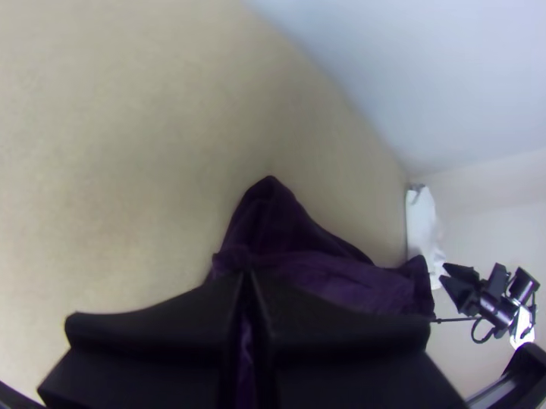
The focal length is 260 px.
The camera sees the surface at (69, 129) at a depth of 10.0 centimetres.
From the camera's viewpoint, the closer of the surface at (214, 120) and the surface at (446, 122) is the surface at (214, 120).
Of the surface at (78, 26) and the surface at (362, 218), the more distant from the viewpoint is the surface at (362, 218).
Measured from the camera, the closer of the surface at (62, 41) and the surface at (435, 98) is the surface at (62, 41).
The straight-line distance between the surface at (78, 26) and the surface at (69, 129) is 7.8 centimetres.
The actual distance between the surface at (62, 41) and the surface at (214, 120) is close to 12.3 centimetres.
